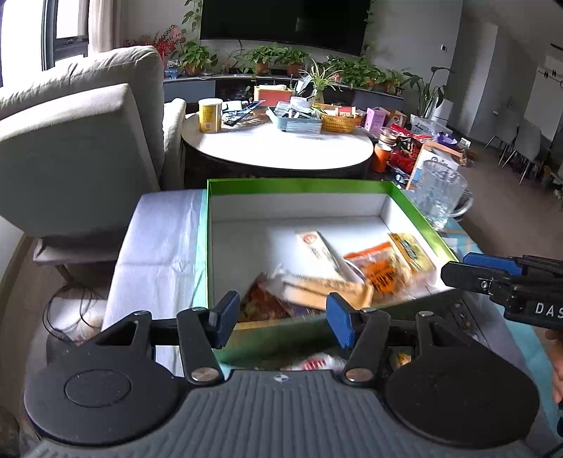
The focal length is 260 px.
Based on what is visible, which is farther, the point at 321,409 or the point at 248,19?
the point at 248,19

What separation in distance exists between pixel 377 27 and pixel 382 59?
0.388 metres

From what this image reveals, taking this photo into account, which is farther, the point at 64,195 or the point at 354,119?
the point at 354,119

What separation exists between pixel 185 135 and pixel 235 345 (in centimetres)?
84.6

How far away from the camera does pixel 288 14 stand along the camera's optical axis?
1790 mm

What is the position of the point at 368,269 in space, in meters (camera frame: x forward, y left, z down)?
(0.290, -0.101, 0.038)

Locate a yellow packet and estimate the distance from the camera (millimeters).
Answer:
[410, 250], 309 millimeters

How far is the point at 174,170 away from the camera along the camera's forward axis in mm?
759

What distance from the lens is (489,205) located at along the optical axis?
1.806 metres

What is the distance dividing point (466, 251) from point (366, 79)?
2.506 m

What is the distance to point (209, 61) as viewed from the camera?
6.102ft

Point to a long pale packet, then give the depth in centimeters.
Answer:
(318, 252), 32.8 centimeters

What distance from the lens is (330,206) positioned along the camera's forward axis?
390mm

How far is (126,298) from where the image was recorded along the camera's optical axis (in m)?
0.255

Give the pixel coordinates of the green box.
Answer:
(299, 185)

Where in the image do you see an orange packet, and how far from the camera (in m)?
(378, 266), 0.293 m

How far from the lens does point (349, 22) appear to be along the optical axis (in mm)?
1915

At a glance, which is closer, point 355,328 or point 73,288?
point 355,328

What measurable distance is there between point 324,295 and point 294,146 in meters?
0.684

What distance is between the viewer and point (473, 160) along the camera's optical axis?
2610mm

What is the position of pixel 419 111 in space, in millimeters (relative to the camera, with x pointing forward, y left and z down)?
(2677, -1730, -1537)
